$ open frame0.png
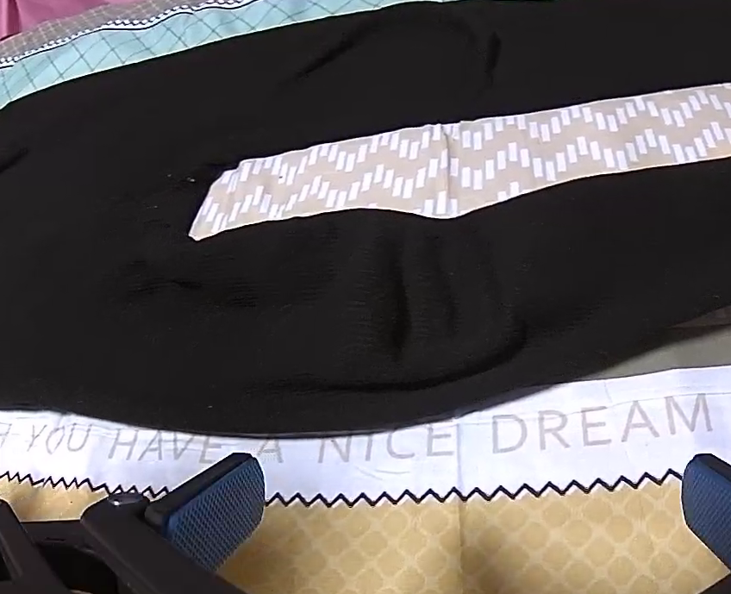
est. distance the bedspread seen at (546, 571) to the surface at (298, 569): 0.103 meters
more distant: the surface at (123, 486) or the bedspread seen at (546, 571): the surface at (123, 486)
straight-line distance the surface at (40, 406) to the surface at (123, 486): 0.089 meters
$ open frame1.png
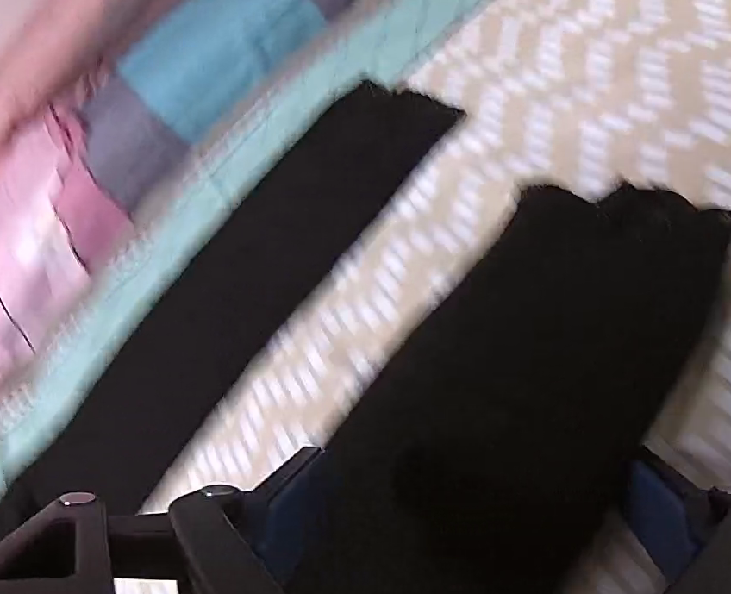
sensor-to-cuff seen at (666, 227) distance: 0.167 meters
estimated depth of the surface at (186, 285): 0.348 meters
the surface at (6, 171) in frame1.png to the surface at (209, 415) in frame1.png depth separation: 0.805 meters
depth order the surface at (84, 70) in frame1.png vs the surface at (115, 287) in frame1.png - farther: the surface at (84, 70) in frame1.png
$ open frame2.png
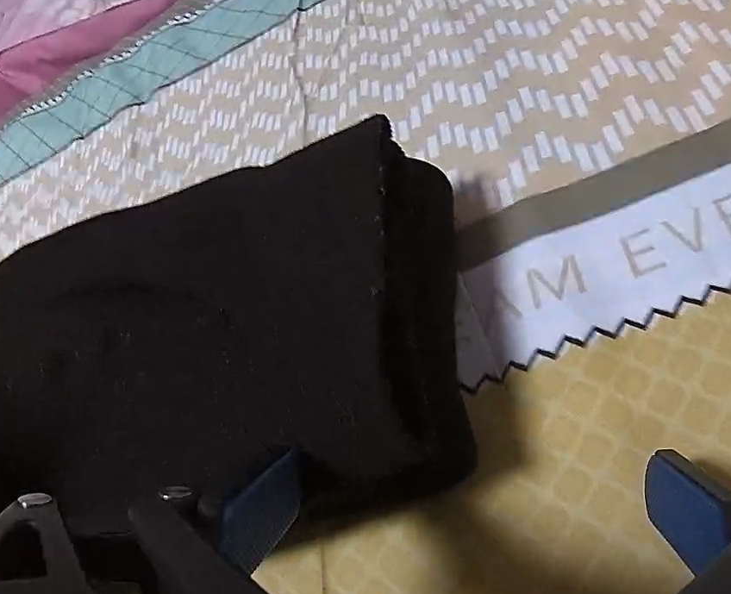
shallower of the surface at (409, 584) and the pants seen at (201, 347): the surface at (409, 584)
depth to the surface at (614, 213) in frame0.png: 0.303 meters
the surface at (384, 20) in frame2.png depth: 0.390 meters
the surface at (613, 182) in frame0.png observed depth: 0.313 meters
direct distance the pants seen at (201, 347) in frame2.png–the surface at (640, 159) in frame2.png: 0.176 meters
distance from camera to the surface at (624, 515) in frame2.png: 0.156 meters
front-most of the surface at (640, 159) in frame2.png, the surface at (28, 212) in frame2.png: the surface at (640, 159) in frame2.png
